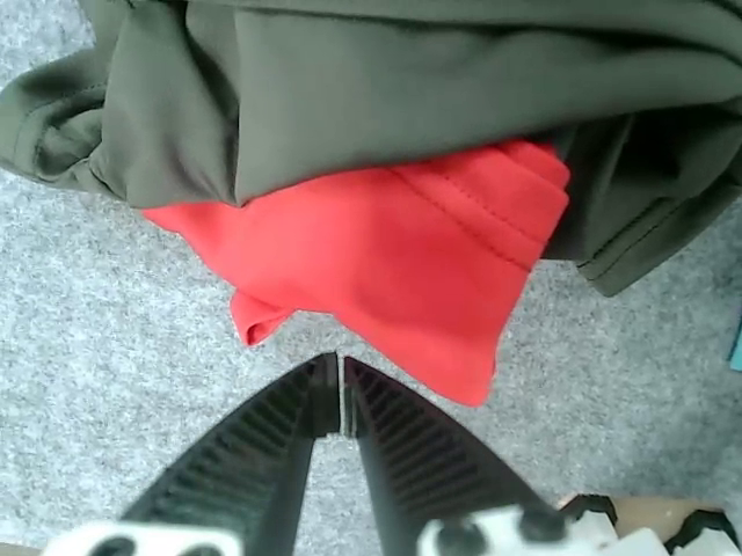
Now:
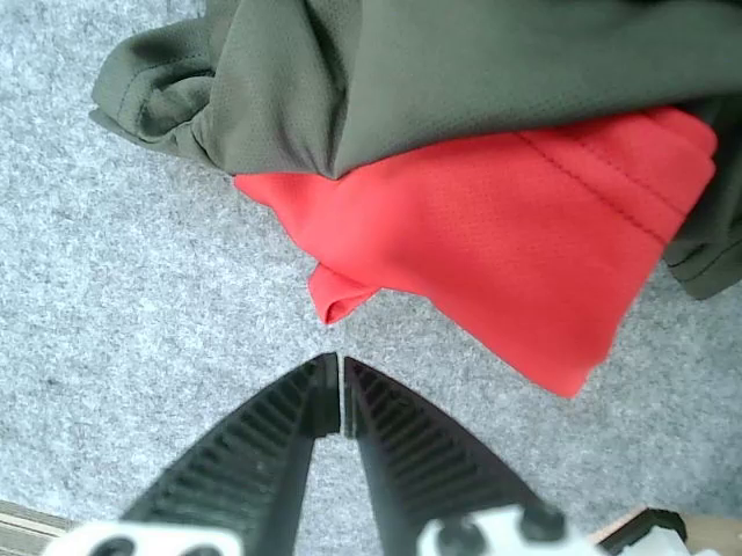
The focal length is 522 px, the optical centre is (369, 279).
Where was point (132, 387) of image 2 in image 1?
[72, 415]
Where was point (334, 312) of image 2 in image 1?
[256, 333]
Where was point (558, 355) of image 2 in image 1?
[451, 372]
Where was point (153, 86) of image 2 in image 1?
[47, 124]
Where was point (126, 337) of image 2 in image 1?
[60, 367]
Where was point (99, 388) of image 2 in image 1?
[38, 418]
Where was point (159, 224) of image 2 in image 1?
[79, 254]
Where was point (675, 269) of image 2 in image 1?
[582, 269]
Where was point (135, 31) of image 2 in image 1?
[31, 64]
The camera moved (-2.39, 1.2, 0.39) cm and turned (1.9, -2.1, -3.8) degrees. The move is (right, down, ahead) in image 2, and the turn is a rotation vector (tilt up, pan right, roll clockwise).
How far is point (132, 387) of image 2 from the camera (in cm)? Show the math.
Same point in image 1: (72, 415)
Lens distortion: small
Corrected for the turn = (72, 415) rotated by (-1.9, 2.1, 3.8) degrees = (86, 411)
Disparity in x = 86 - 132 = -46 px
Pixels from centre = 86 - 369 = -283 px
Depth = (focal length · move right - pixels from centre · move ahead) / disparity = (522 · (-2.39) - (-283) · 0.39) / (-46) = (-1247.58 - (-110.37)) / (-46) = -1137.21 / (-46) = 24.7 cm
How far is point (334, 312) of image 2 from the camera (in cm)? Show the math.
Same point in image 1: (256, 333)
Lens distortion: small
Corrected for the turn = (256, 333) rotated by (-1.9, 2.1, 3.8) degrees = (272, 343)
Disparity in x = 272 - 334 = -62 px
Pixels from centre = 272 - 369 = -97 px
Depth = (focal length · move right - pixels from centre · move ahead) / disparity = (522 · (-2.39) - (-97) · 0.39) / (-62) = (-1247.58 - (-37.83)) / (-62) = -1209.75 / (-62) = 19.5 cm
